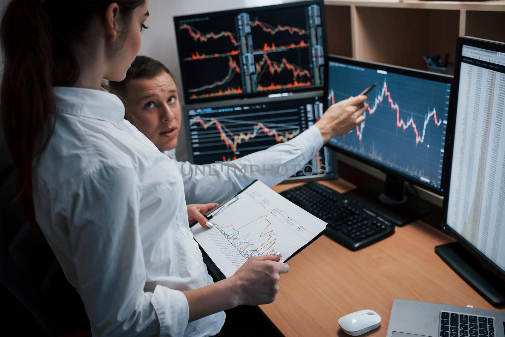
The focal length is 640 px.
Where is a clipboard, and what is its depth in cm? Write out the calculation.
Location: (211, 263)
Opposite edges: (196, 242), (328, 229)
Apparent span = √((328 − 196)² + (242 − 229)²) = 133 px
Actual span ≈ 29.7 cm
Distance = focal length × actual span / apparent span = 640 × 29.7 / 133 = 142.9 cm
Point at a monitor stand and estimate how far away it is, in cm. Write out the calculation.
Location: (391, 202)
Opposite edges: (348, 192), (428, 213)
Apparent span = √((428 − 348)² + (213 − 192)²) = 83 px
Actual span ≈ 23.4 cm
Distance = focal length × actual span / apparent span = 640 × 23.4 / 83 = 180.4 cm
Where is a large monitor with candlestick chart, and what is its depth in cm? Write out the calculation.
Location: (394, 129)
Opposite edges: (375, 63), (418, 216)
Apparent span = √((418 − 375)² + (216 − 63)²) = 159 px
Actual span ≈ 42.7 cm
Distance = focal length × actual span / apparent span = 640 × 42.7 / 159 = 171.9 cm
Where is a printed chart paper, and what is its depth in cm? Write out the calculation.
Location: (255, 228)
Opposite edges: (197, 240), (322, 220)
Apparent span = √((322 − 197)² + (240 − 220)²) = 127 px
Actual span ≈ 29.3 cm
Distance = focal length × actual span / apparent span = 640 × 29.3 / 127 = 147.7 cm
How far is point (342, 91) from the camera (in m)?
1.854
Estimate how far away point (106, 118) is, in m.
1.216
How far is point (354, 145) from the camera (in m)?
1.873
